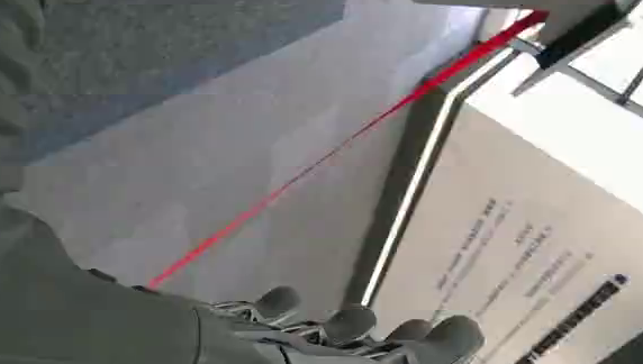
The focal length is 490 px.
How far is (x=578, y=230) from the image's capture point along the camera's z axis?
308.4cm

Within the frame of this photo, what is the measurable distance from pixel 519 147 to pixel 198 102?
2.213 meters

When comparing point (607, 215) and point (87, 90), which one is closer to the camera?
point (87, 90)

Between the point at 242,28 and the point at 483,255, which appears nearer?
the point at 242,28

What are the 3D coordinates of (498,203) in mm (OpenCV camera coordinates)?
(1272, 157, 3406)

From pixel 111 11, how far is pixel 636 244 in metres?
3.050

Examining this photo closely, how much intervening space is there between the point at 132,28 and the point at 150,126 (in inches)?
13.70

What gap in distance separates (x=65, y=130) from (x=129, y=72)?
0.245 meters

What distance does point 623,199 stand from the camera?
2.819 metres

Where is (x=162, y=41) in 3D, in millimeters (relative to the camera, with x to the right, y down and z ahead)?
(-475, -423, 1515)

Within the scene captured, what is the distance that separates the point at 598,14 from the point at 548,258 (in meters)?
2.653

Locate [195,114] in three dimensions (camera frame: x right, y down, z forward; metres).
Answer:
(-0.452, -0.244, 1.802)

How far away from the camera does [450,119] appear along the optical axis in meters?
3.394

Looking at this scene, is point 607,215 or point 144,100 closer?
point 144,100

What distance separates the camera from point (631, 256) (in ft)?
9.547

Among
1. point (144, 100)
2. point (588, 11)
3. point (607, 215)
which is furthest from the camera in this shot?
point (607, 215)

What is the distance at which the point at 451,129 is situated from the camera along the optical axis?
11.211 feet

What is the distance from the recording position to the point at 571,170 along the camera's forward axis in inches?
116.75

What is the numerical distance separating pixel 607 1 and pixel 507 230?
2626mm

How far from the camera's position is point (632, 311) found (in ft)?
10.032

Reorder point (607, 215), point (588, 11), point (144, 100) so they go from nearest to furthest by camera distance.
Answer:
point (588, 11) < point (144, 100) < point (607, 215)

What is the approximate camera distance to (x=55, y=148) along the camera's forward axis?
1.413 meters

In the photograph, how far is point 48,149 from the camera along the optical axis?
1.399 metres
